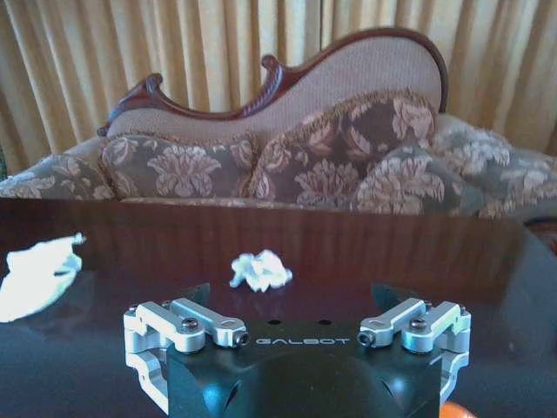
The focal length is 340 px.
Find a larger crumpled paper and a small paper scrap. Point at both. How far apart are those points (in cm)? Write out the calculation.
Larger crumpled paper: at (39, 273), depth ~ 36.0 cm
Small paper scrap: at (259, 271), depth ~ 38.3 cm
Difference in the image plane ~ 23.4 cm
Depth difference = 38.3 - 36.0 = 2.3 cm
Distance = sqrt(difference in the image plane**2 + depth difference**2) = sqrt(23.4**2 + 2.3**2) = 23.5 cm
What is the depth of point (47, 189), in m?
1.261
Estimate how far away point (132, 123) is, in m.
1.666
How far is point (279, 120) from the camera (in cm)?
160.9
